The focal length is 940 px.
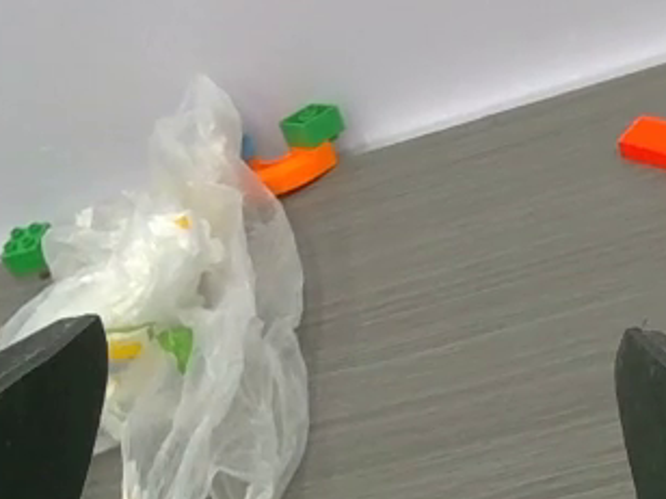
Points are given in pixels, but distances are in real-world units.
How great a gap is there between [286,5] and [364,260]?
183mm

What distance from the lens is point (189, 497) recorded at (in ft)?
1.378

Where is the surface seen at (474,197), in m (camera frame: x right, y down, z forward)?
(0.089, -0.033, 0.582)

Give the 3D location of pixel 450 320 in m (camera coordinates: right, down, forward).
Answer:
(0.065, 0.039, 0.512)

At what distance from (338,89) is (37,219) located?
0.267 metres

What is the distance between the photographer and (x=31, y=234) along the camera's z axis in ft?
2.345

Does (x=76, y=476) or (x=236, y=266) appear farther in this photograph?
(x=236, y=266)

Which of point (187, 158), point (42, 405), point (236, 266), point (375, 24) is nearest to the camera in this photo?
point (42, 405)

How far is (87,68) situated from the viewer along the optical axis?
66.0 centimetres

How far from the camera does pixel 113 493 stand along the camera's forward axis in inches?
20.15

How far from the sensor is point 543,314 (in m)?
0.489

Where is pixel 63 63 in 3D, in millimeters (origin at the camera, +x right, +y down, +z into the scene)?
(-188, -130, 659)

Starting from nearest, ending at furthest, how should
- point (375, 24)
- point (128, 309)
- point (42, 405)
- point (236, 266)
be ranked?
1. point (42, 405)
2. point (128, 309)
3. point (236, 266)
4. point (375, 24)

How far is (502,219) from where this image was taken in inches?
21.93

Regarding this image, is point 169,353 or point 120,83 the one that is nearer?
point 169,353

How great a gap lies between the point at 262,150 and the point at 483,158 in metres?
0.175

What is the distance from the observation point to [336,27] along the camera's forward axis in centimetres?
63.4

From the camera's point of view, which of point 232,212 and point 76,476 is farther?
point 232,212

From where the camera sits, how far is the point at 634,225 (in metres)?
0.511

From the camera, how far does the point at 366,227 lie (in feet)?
1.966

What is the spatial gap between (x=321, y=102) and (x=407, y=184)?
0.103 m

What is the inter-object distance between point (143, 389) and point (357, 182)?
23.1cm

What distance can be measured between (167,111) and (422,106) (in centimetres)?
18.4
